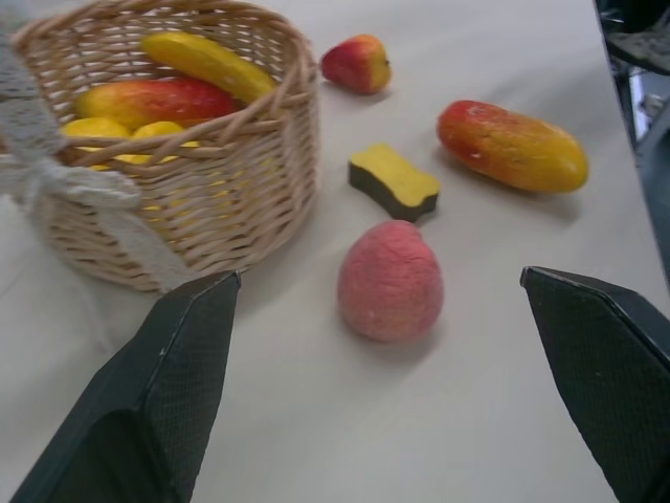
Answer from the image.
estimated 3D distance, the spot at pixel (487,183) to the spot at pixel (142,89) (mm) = 262
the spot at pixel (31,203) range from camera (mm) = 174
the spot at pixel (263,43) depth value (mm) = 306
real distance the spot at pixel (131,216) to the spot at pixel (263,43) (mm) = 190
